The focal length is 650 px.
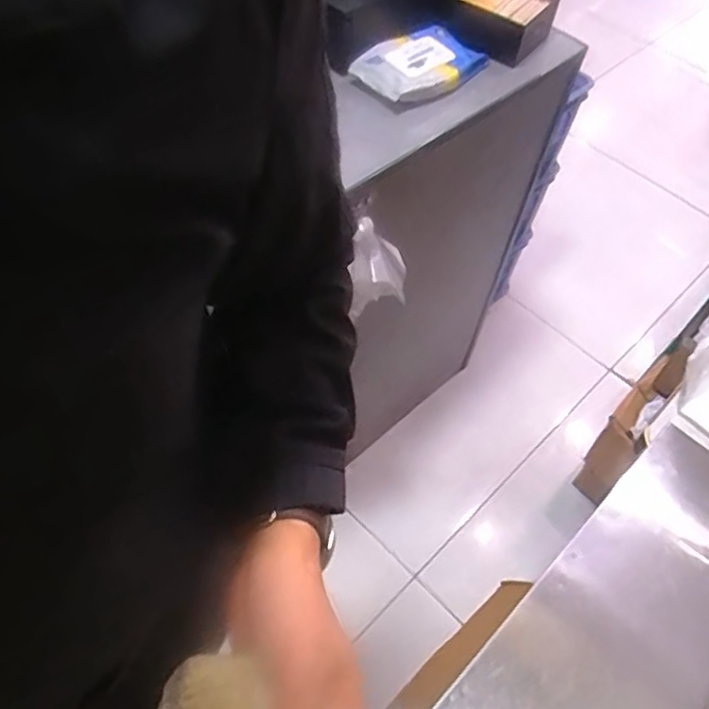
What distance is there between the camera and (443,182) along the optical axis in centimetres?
115.5

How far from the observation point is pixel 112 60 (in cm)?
19.7

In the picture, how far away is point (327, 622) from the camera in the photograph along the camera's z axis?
1.176ft

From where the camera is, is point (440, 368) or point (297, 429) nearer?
point (297, 429)

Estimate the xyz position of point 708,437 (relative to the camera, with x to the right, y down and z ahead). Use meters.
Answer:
(0.431, 0.101, 0.796)

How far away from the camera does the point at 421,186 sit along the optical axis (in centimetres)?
117.0

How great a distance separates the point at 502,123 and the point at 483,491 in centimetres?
86.4

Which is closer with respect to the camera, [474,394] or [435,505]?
[435,505]

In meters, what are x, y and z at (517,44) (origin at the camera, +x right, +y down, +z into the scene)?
(0.215, -0.408, 0.862)

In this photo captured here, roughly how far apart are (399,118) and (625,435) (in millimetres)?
795

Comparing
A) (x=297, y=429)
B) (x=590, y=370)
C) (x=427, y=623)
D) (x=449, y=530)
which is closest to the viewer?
(x=297, y=429)

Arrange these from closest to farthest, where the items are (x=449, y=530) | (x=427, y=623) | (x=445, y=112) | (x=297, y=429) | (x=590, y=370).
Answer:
1. (x=297, y=429)
2. (x=445, y=112)
3. (x=427, y=623)
4. (x=449, y=530)
5. (x=590, y=370)

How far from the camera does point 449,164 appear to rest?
1.14m

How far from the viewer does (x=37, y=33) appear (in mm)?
179

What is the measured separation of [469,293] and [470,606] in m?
0.64

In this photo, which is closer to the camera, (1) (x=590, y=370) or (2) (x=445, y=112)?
(2) (x=445, y=112)

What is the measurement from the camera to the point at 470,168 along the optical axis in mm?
1125

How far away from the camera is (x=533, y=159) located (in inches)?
42.03

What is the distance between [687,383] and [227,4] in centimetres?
73.8

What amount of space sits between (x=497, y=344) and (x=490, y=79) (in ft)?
3.37

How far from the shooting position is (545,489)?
150.2 centimetres

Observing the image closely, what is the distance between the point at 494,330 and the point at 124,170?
5.520 feet

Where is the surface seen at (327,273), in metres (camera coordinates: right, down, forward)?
(-0.018, -0.054, 0.438)
